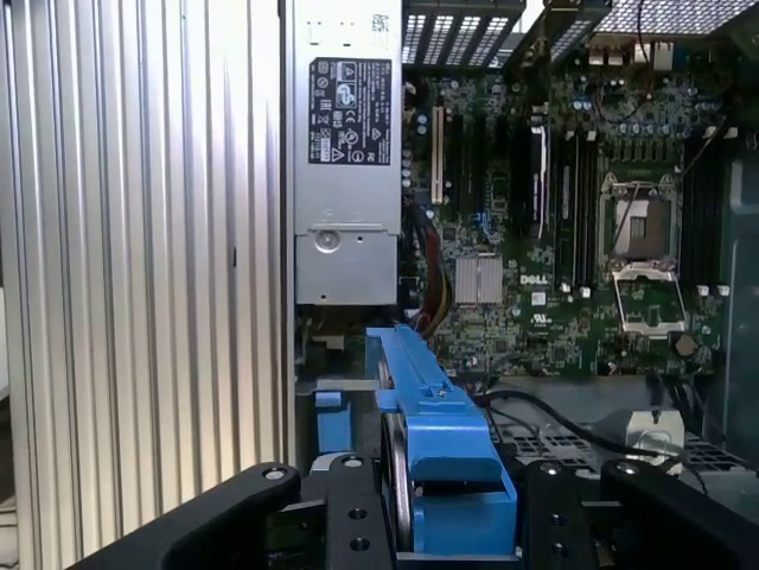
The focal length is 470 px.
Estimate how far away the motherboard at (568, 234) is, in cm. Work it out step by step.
Physical size ≈ 29.6 cm
Edges: (568, 62), (568, 375)
Size in pixels = 375 - 62 = 313 px
Depth = focal length × physical size / size in pixels = 470 × 29.6 / 313 = 44.4 cm
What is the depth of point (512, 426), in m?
0.463
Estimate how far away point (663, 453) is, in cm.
36.6
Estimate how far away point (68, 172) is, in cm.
46.0
